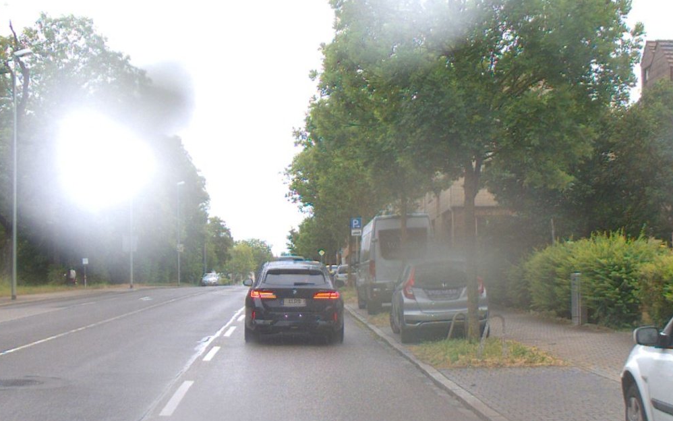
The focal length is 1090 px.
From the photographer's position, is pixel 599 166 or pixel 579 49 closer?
pixel 579 49

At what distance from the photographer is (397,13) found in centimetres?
1881

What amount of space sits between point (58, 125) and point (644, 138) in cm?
4318

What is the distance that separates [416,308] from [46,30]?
211ft

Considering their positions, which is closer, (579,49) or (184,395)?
(184,395)

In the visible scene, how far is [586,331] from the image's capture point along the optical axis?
67.3 feet

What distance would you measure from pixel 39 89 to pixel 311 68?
174 ft

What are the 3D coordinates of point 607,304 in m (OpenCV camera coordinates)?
(5.21, 1.73, 21.03)

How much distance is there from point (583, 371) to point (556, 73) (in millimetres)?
4927

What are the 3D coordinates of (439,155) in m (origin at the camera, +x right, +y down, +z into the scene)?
(1.69, -0.86, 18.07)

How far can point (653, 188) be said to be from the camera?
27.2 m

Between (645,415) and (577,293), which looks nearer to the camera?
(645,415)

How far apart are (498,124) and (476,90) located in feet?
2.05

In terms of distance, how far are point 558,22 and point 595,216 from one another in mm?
14541

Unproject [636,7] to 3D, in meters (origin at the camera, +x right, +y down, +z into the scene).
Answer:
(4.90, -3.16, 18.11)

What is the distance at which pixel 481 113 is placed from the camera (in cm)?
1729

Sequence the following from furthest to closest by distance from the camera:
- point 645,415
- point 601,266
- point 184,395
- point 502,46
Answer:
point 601,266
point 502,46
point 184,395
point 645,415

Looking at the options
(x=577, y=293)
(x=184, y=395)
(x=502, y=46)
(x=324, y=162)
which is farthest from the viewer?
(x=324, y=162)

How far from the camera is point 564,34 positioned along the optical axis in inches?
657

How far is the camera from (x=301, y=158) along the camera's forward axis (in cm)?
5575

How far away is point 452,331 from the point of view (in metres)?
19.5

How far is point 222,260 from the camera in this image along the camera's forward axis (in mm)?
19553

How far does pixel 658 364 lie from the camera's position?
7.71 metres
